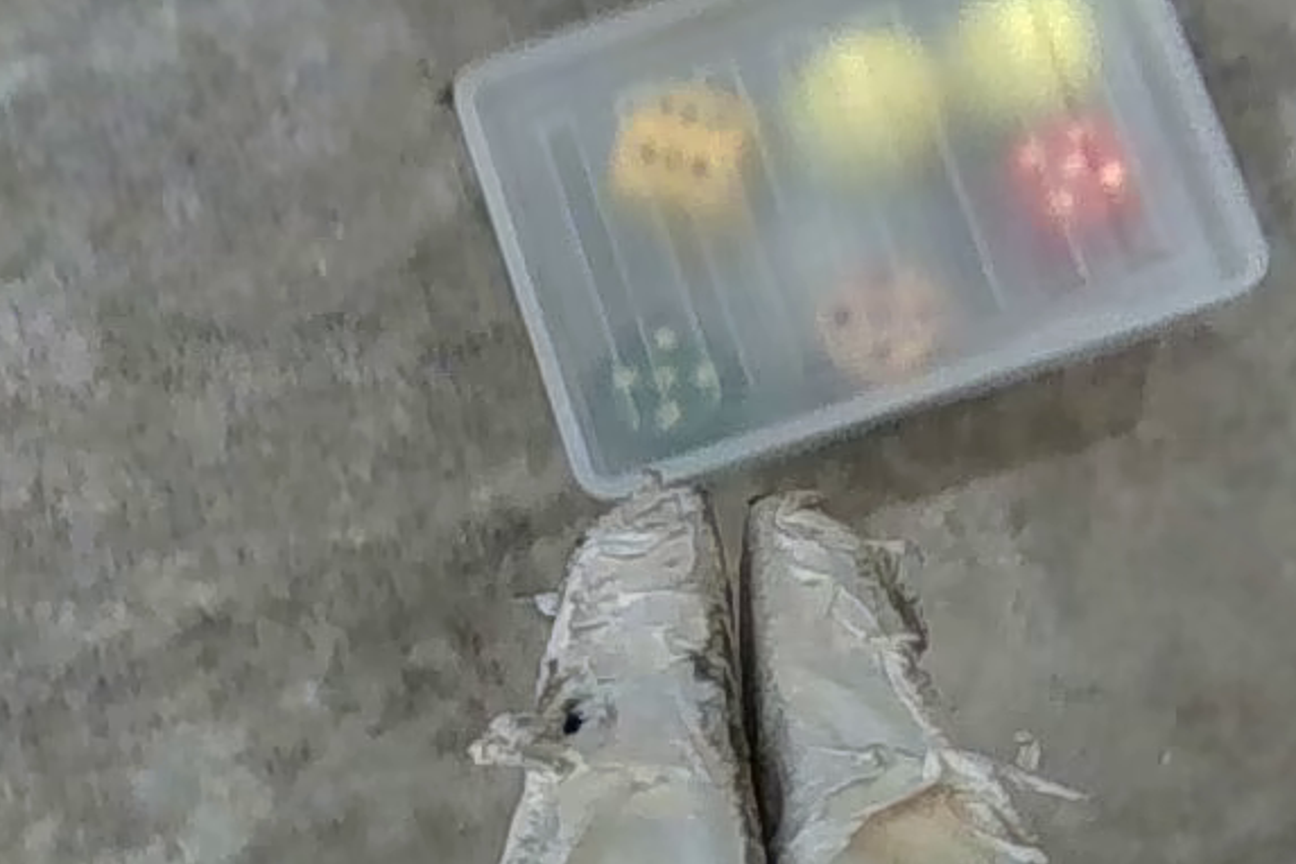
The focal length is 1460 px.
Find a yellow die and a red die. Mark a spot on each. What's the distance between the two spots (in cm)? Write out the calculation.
Yellow die: pixel (681, 152), depth: about 60.0 cm
Red die: pixel (1075, 182), depth: about 58.3 cm
Difference in the image plane: about 15.8 cm
Depth difference = 60.0 - 58.3 = 1.7 cm
Distance = sqrt(difference in the image plane^2 + depth difference^2) = sqrt(15.8^2 + 1.7^2) = 15.9 cm
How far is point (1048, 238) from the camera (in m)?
0.582
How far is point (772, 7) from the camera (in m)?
0.592
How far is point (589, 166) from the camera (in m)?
0.598
